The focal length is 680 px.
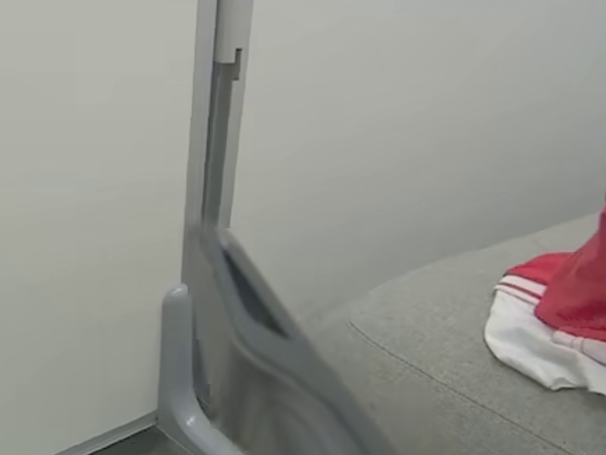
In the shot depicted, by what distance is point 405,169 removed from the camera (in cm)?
106.5

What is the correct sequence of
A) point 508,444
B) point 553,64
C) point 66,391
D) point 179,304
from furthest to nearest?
1. point 553,64
2. point 179,304
3. point 66,391
4. point 508,444

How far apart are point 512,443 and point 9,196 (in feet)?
1.39

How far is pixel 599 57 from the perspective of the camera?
4.614 feet

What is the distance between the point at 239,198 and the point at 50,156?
272 millimetres

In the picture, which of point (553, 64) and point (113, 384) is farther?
point (553, 64)

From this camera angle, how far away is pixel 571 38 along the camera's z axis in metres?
1.30

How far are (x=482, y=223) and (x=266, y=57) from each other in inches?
25.21

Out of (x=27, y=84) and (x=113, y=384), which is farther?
(x=113, y=384)

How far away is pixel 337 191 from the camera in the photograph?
961mm

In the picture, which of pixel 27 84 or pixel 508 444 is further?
pixel 27 84

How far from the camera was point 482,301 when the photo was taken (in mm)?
590

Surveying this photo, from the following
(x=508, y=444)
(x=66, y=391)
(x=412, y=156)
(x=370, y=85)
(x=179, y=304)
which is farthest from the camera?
(x=412, y=156)

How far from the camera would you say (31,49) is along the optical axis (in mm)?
552

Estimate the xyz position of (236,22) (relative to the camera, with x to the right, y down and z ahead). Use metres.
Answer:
(-0.066, -0.216, 0.731)

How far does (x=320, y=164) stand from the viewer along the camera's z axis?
0.92 m

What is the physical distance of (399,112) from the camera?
1.01 meters

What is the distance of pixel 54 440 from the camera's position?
0.72 metres

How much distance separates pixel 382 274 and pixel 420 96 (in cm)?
27.0

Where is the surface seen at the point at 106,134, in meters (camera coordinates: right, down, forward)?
(-0.184, -0.091, 0.645)

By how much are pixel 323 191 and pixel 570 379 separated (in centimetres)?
48.6

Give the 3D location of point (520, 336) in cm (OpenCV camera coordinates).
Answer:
(13.9, 7.2, 52.9)

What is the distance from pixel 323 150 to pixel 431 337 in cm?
40.5
